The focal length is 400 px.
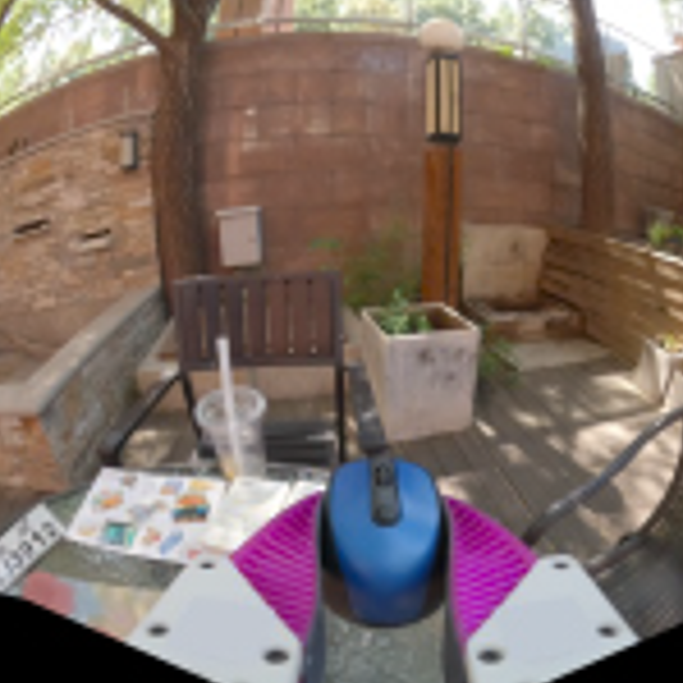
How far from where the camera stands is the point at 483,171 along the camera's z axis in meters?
3.14

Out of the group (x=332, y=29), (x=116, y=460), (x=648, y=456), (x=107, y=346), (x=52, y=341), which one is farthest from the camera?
(x=52, y=341)

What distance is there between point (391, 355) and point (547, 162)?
9.600 ft

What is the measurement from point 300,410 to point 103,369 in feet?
3.68

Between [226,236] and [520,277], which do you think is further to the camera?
[520,277]

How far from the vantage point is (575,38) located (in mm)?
2259

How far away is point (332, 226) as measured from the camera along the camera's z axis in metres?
3.21

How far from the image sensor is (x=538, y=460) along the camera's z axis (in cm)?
156.5

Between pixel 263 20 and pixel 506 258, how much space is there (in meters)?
2.98

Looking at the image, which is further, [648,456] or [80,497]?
[648,456]

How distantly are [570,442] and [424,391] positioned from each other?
31.09 inches

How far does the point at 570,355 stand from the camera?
2554mm

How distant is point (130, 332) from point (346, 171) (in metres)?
2.04

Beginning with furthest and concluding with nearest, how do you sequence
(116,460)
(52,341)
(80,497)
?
(52,341), (116,460), (80,497)

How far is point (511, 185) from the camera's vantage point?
10.535ft

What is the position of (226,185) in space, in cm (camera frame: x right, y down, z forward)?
(-93.7, -124.1, 295.7)

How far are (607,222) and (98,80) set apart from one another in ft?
14.56

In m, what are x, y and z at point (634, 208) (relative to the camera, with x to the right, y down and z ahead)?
(3.205, -1.526, 3.386)

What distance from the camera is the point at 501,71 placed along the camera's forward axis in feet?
9.19

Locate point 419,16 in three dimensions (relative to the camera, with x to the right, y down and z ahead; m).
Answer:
(0.585, -2.867, 2.575)

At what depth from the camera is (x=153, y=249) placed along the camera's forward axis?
283.9 cm

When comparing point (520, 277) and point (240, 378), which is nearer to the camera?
point (240, 378)

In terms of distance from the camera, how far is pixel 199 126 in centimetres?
273.6
